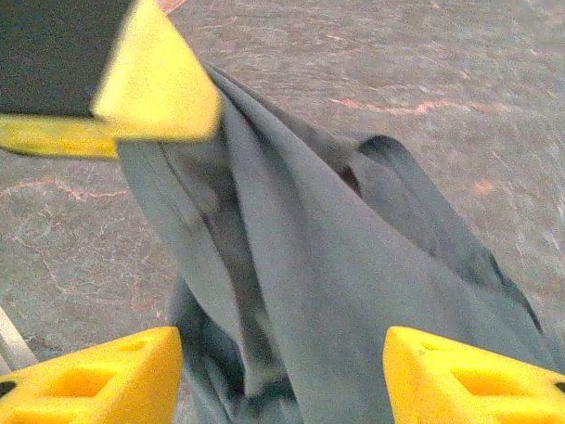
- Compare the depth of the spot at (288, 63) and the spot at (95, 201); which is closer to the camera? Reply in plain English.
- Between the spot at (95, 201) and the spot at (288, 63), the nearer to the camera turns out to be the spot at (95, 201).
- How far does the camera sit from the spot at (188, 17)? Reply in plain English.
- The depth of the spot at (188, 17) is 568 millimetres.
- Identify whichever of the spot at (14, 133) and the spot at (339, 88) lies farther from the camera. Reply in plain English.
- From the camera's viewpoint, the farther of the spot at (14, 133) and the spot at (339, 88) is the spot at (339, 88).
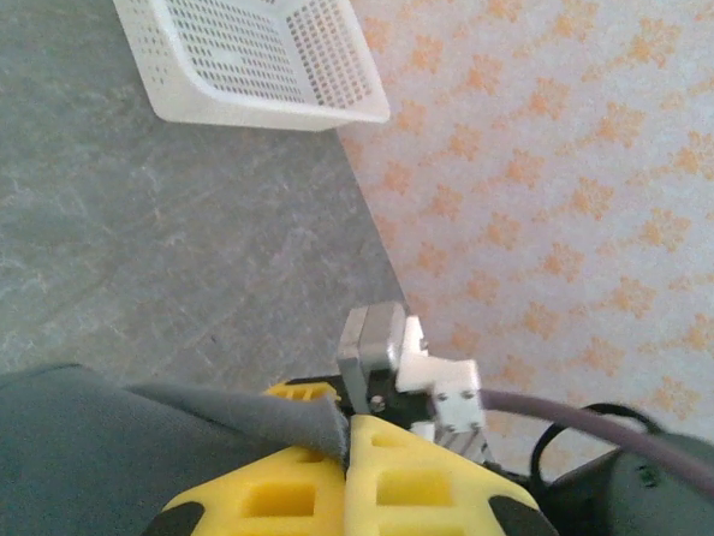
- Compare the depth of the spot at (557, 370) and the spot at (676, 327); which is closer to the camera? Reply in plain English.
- Between the spot at (676, 327) and the spot at (557, 370), the nearer to the camera turns out to be the spot at (676, 327).
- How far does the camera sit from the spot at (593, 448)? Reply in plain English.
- The depth of the spot at (593, 448) is 692 millimetres.
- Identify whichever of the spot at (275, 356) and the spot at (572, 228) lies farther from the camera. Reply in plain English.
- From the camera's viewpoint, the farther of the spot at (275, 356) and the spot at (572, 228) is the spot at (572, 228).
